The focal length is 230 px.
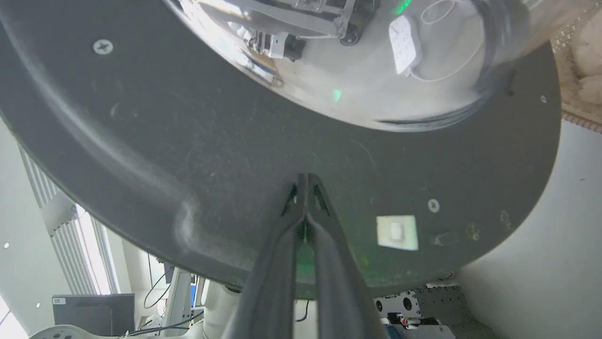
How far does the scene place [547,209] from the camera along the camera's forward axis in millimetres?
401

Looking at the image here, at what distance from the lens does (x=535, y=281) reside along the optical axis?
403 millimetres

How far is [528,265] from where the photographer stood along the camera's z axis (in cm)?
42.0

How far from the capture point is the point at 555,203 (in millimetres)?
391

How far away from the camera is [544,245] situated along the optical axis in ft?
1.31

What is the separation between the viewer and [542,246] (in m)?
0.40
